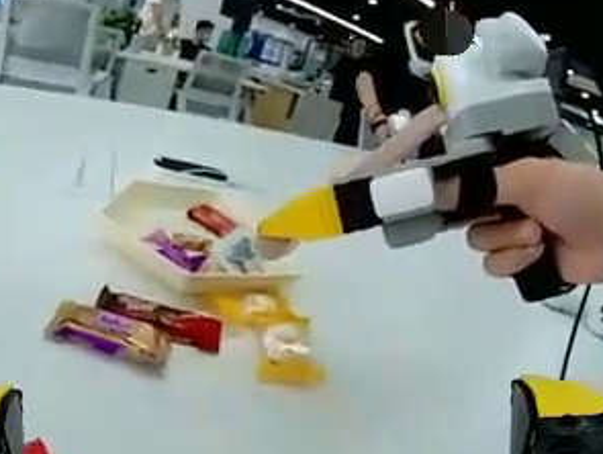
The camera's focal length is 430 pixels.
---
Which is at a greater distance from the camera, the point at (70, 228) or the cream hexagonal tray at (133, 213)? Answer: The cream hexagonal tray at (133, 213), it's more distant.
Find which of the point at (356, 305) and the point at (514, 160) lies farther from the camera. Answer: The point at (356, 305) is the more distant one.
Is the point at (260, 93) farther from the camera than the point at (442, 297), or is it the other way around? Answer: The point at (260, 93) is farther.
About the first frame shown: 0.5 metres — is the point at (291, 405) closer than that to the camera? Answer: yep
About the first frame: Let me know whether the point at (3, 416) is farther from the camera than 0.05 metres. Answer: yep
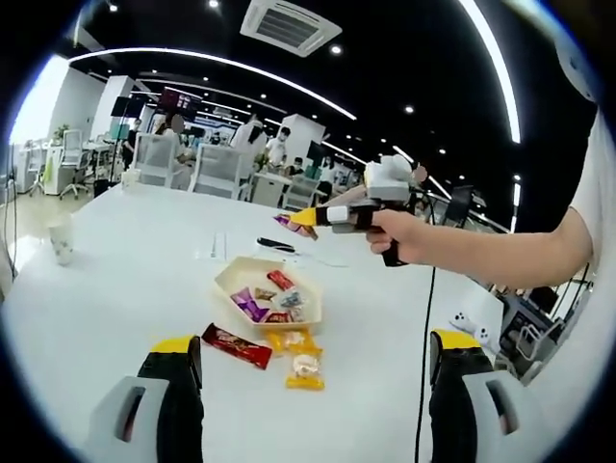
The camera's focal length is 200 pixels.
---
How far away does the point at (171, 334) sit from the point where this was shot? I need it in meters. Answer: It's about 0.213 metres away.
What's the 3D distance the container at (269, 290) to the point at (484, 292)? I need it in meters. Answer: Somewhere around 1.571 metres.
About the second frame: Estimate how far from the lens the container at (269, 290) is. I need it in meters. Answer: About 0.403 metres from the camera.
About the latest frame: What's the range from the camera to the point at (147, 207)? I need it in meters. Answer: 0.519 metres from the camera.
